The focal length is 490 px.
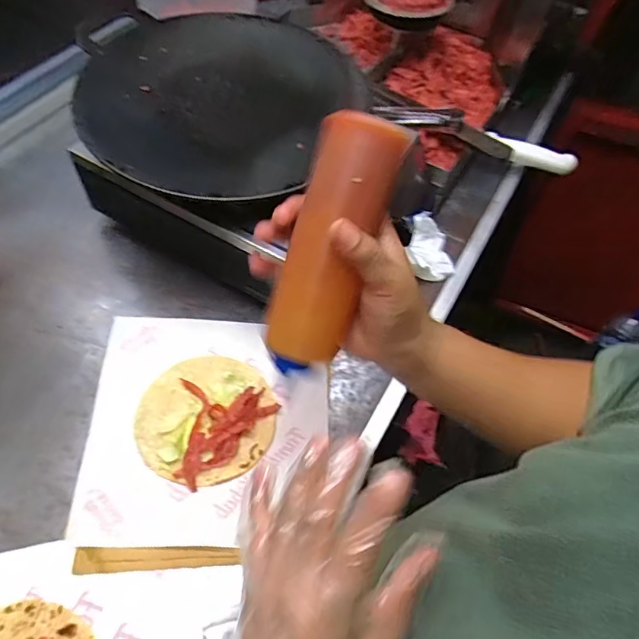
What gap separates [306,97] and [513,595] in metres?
0.557

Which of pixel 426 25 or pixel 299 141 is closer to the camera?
pixel 299 141

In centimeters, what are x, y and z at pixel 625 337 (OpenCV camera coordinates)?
(78.7, 4.8, 131.3)

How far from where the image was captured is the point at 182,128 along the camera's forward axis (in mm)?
560

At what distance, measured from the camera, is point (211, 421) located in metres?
0.501

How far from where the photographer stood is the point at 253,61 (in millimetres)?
621

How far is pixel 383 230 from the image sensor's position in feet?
1.218

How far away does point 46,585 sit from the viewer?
1.365ft

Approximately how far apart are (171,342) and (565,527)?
44.0 cm

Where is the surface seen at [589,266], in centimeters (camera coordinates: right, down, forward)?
(74.0, -14.5, 140.2)

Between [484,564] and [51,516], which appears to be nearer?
[484,564]

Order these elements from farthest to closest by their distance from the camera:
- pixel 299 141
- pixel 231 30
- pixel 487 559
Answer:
1. pixel 231 30
2. pixel 299 141
3. pixel 487 559

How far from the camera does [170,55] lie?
61.7 centimetres

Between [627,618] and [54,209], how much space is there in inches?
28.98

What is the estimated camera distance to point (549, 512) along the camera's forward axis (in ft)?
0.878

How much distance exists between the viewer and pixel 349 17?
932mm

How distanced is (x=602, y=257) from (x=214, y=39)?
1184 mm

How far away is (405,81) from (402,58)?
53 mm

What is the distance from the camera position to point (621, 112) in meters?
1.017

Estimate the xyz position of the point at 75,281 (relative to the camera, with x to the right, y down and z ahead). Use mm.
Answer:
(-314, -48, 609)

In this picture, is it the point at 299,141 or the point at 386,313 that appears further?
the point at 299,141

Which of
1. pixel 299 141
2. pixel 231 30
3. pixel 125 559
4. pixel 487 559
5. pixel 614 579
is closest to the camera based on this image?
pixel 614 579

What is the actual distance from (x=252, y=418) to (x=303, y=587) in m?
0.267
